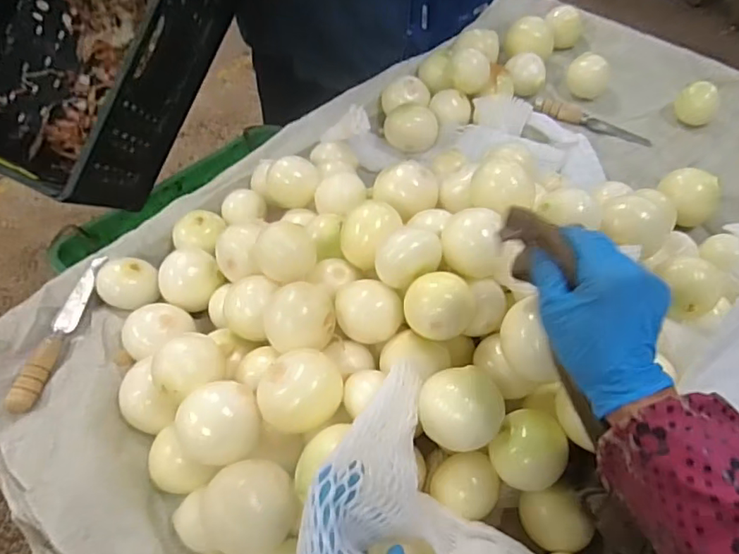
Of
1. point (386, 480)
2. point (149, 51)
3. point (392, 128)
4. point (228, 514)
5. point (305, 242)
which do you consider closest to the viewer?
point (386, 480)

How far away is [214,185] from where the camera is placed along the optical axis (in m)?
0.79

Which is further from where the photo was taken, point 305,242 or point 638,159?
point 638,159

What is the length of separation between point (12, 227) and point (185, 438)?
1880 mm

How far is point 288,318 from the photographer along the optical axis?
1.773 ft

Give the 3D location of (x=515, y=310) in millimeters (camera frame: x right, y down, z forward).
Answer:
(136, 32, 486)

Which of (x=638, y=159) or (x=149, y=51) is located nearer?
(x=638, y=159)

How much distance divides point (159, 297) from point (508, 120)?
560 millimetres

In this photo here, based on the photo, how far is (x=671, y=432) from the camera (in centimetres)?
32.0

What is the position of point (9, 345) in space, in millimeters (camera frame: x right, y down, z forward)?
(-414, 81, 655)

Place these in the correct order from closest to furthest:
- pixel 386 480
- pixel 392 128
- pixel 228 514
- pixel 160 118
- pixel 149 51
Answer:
pixel 386 480, pixel 228 514, pixel 392 128, pixel 149 51, pixel 160 118

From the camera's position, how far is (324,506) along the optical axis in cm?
36.5

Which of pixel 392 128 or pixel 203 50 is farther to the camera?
pixel 203 50

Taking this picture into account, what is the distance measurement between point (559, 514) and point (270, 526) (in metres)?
0.26

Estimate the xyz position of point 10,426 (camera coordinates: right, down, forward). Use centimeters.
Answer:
(-37.5, 15.9, 59.0)

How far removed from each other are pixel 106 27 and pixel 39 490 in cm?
102.5

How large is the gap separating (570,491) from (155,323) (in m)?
0.48

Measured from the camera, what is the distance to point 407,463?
44.3 cm

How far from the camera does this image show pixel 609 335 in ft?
1.12

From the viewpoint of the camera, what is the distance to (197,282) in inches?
27.07

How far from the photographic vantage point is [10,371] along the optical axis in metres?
0.62

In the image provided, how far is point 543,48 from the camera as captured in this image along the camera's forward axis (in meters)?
0.97

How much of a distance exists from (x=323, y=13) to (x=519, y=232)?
891 mm
